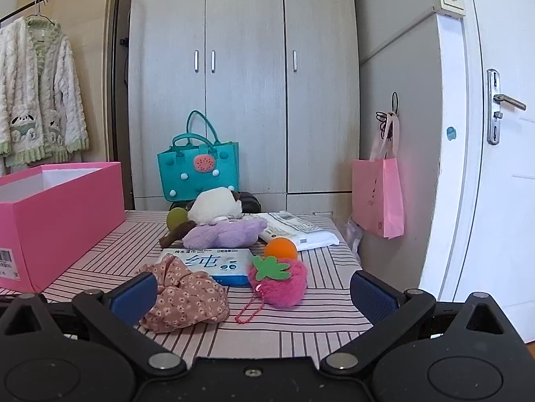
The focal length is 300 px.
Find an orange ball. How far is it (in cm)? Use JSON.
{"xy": [280, 248], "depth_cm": 34.9}
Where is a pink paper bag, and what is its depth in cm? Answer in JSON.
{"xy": [378, 211], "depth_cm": 95.6}
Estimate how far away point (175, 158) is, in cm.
110.5
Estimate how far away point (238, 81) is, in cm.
122.4
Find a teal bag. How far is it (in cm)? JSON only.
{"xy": [191, 169], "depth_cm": 112.4}
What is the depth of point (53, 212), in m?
0.311
